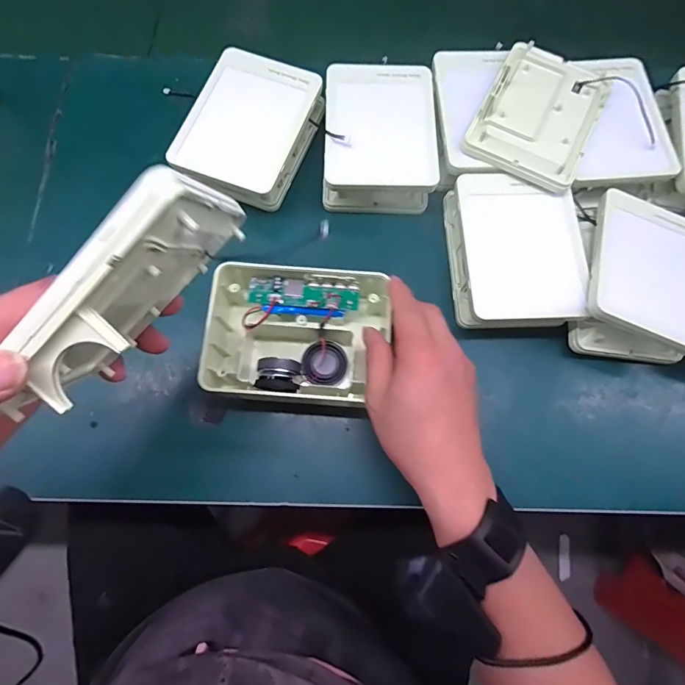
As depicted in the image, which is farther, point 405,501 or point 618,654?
point 618,654

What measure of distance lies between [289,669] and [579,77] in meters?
0.537

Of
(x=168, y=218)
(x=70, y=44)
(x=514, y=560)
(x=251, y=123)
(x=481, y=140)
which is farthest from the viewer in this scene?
(x=70, y=44)

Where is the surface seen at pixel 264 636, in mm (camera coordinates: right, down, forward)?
(-62, 236, 333)

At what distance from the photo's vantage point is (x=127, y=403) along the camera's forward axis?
1.157 ft

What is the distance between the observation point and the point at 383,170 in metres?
0.368

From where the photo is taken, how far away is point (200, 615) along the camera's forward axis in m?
0.356

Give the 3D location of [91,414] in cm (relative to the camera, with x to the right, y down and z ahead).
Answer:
(-20.9, 6.0, 34.5)

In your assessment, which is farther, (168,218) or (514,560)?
(514,560)

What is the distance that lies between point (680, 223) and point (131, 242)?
0.444 meters

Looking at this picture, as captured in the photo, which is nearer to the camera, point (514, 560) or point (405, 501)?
point (514, 560)

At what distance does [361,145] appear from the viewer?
0.373 m

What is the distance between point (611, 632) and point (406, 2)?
1.302 m

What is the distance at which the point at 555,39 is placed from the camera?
55.2 cm

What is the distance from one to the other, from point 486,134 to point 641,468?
12.15 inches

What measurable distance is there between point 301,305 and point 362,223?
0.125 meters

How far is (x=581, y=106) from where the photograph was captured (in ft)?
1.194

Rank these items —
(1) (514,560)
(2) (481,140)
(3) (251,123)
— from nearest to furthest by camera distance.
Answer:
(1) (514,560)
(2) (481,140)
(3) (251,123)

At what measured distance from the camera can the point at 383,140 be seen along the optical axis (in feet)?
1.229

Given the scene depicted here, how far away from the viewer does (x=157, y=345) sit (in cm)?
26.2

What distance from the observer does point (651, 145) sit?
1.216 feet

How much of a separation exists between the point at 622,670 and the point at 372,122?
1279 mm

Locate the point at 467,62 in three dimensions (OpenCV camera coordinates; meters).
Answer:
(0.119, -0.267, 0.394)
